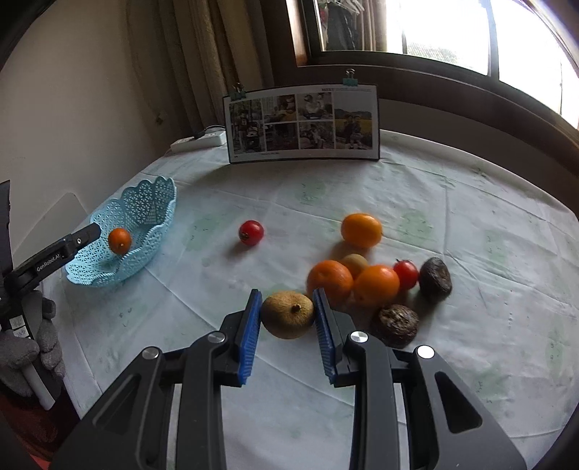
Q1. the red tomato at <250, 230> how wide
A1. 1.1 in

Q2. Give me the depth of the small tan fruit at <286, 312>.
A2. 3.9 in

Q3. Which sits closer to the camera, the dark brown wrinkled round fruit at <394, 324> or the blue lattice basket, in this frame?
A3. The dark brown wrinkled round fruit

